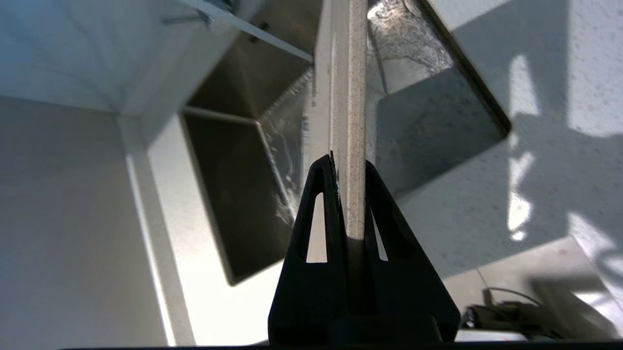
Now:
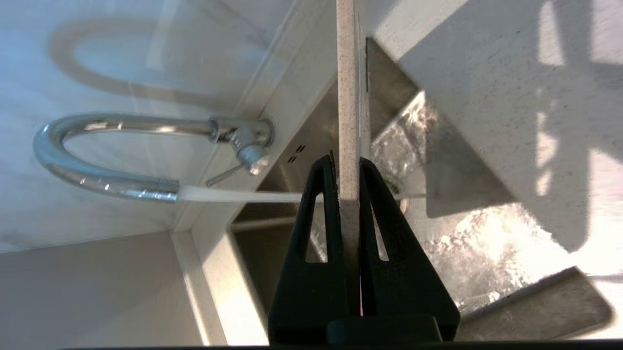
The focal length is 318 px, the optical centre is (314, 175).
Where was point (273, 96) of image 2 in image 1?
out of view
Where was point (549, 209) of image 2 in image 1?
[479, 41]
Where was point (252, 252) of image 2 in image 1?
[202, 144]
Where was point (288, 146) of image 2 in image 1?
[254, 18]
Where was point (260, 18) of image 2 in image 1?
out of view
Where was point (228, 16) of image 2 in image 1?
out of view
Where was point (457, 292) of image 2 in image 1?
[391, 183]
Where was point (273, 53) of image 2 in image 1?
out of view
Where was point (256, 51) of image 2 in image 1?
out of view
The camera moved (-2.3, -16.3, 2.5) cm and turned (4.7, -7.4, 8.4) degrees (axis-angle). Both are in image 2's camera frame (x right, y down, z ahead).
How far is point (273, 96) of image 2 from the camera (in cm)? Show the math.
Match in image 1: out of view, so can't triangulate
Depth by eye ≈ 56.8 cm
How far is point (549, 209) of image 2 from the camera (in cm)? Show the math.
Match in image 1: (479, 41)
Lens distortion: small
Corrected for the turn = (479, 41) rotated by (-4.7, 7.4, -8.4) degrees = (507, 36)
Shift in y = 36 - 209 = -173 px
Pixels from centre = 36 - 175 = -139 px
Depth = (focal length · move down - pixels from centre · move ahead) / shift = (318 · (-16.3) - (-139) · 2.5) / (-173) = (-5183.4 - (-347.5)) / (-173) = -4835.9 / (-173) = 28.0 cm
